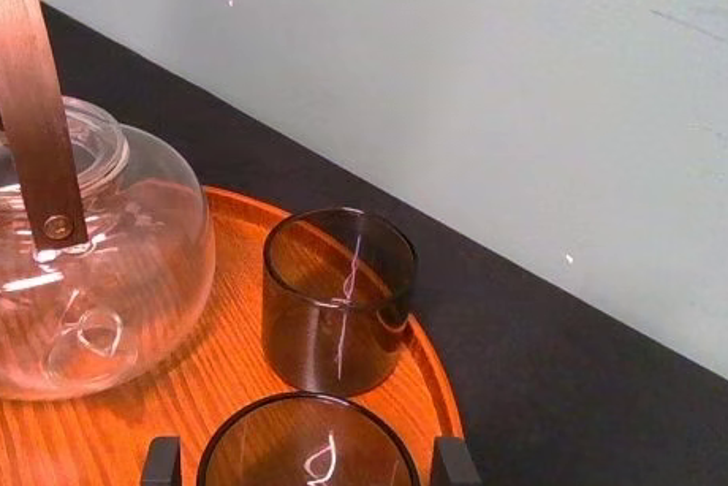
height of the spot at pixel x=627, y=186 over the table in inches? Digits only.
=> 2.6
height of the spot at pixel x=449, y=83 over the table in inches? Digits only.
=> 3.2
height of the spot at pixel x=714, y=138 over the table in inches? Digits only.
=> 4.1
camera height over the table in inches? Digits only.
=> 8.9
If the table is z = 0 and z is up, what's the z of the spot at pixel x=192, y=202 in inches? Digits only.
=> 2.7
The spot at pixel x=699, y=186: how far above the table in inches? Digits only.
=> 3.2
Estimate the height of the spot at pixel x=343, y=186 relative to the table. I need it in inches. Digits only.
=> 0.0
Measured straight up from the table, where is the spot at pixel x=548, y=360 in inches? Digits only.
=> 0.0
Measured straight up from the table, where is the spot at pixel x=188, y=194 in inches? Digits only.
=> 2.8
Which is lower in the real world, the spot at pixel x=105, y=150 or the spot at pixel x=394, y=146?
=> spot at pixel x=394, y=146
